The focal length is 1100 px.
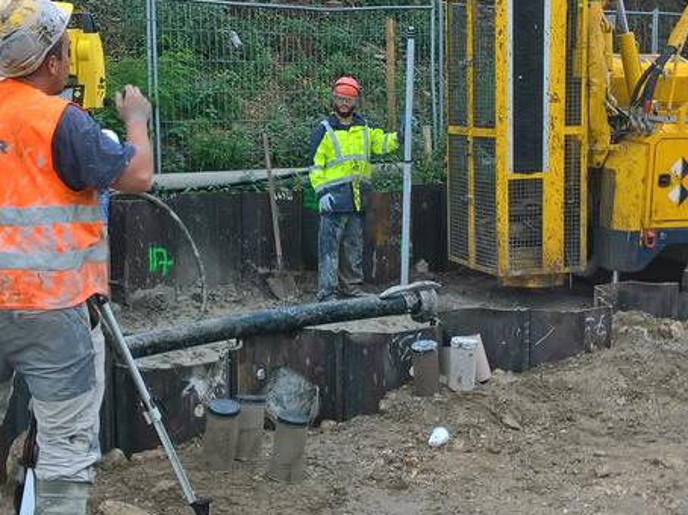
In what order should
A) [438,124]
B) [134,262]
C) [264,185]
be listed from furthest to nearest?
[438,124]
[264,185]
[134,262]

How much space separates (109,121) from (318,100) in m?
2.73

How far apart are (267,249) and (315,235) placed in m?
0.46

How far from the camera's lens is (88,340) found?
3.77m

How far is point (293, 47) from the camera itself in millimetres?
11635

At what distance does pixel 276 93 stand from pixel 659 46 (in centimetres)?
658

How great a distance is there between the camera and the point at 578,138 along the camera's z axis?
838cm

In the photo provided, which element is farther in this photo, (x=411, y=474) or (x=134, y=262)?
(x=134, y=262)

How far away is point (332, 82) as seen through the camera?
12.0 metres

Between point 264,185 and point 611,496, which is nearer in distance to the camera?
point 611,496

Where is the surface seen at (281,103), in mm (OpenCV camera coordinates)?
(-654, -1597, 11452)

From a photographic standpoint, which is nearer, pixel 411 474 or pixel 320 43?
pixel 411 474

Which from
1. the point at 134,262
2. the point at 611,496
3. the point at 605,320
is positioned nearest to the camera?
the point at 611,496

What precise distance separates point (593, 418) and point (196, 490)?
242cm

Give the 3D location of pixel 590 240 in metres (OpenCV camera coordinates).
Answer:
(1.91, -0.14, 8.67)

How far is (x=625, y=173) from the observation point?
8227 mm

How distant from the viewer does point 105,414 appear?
5.14 m

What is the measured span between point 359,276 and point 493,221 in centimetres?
123

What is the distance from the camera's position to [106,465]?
16.5ft

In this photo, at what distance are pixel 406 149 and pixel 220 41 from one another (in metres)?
3.55

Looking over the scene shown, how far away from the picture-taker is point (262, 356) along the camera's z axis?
5922 millimetres

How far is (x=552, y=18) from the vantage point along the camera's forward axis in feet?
26.8

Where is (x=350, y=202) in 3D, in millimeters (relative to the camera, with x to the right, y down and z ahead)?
(53, -441, 8820)
